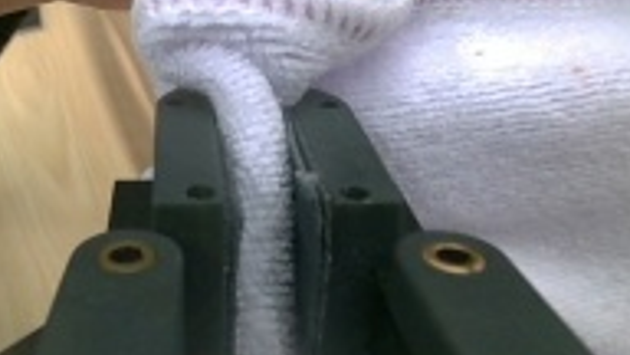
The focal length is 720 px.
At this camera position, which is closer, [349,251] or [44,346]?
[44,346]

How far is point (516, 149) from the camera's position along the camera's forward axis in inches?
5.13

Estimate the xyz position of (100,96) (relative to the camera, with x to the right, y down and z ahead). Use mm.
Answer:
(-116, -43, 371)

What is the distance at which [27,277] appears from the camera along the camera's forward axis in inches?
11.45

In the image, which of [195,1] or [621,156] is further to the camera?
[621,156]

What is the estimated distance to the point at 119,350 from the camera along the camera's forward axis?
58mm

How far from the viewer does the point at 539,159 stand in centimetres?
13.2

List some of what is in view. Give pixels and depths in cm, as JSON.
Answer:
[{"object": "towel", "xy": [260, 31], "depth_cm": 10.8}]

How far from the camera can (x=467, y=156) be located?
0.13 m

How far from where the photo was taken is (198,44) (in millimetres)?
108

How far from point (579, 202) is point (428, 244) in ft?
0.23

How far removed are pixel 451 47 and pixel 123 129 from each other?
0.25 m

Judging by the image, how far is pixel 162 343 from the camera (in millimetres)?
59

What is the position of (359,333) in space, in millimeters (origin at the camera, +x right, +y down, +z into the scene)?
(4, 17, 84)

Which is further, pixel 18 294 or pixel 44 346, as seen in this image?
pixel 18 294

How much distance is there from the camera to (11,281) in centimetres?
28.9

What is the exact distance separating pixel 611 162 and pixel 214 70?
0.07 meters
